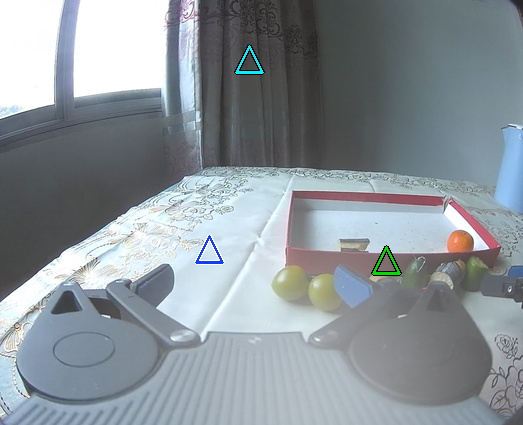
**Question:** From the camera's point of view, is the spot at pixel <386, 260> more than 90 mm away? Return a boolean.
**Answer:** true

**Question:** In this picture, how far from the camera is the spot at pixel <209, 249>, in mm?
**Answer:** 317 mm

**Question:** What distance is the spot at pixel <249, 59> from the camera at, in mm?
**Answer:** 818 mm

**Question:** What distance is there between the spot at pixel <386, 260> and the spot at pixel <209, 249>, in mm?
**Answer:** 218 mm

